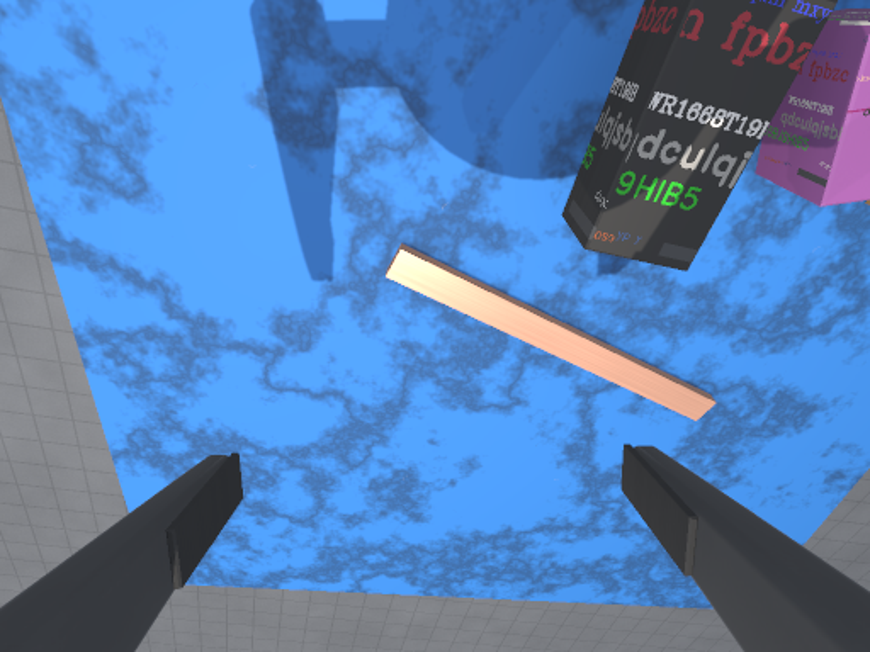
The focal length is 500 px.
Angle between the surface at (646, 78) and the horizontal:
90 degrees
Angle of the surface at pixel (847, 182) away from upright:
90 degrees
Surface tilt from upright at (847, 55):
0 degrees
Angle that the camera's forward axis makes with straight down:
33 degrees
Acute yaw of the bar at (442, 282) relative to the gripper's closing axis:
29 degrees
